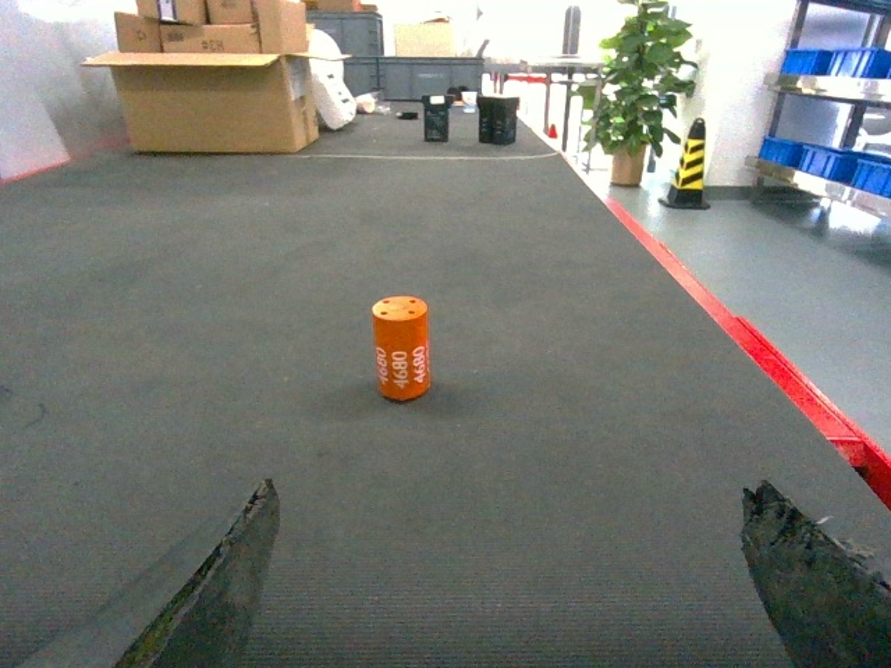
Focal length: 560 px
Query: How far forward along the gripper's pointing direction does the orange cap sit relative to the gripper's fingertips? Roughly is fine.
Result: 0.30 m.
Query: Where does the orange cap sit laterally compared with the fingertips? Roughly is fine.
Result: Left 0.05 m.
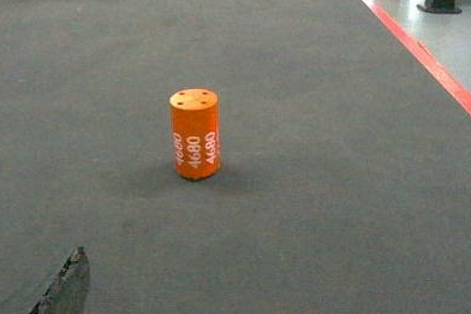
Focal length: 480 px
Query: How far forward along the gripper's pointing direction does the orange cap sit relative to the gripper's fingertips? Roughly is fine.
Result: 0.30 m.
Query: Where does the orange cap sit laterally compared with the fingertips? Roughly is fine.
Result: Left 0.05 m.
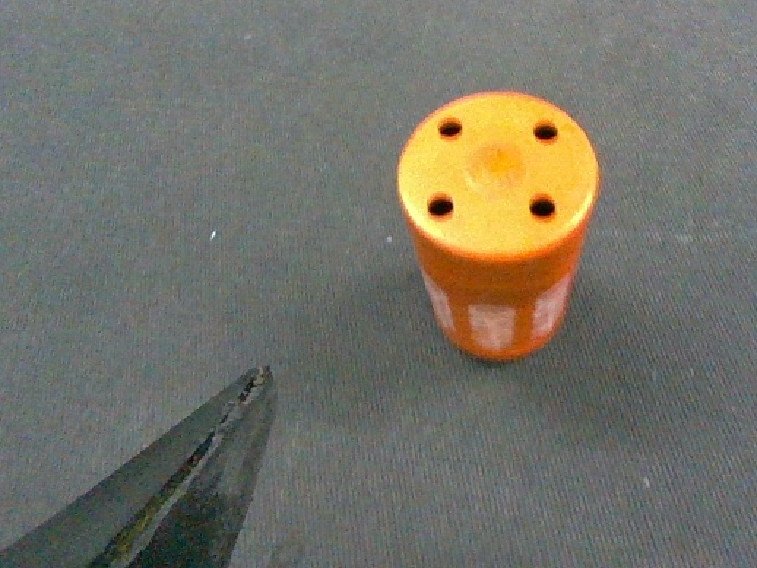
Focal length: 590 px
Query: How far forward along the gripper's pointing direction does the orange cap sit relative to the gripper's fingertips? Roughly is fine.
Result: 0.03 m.
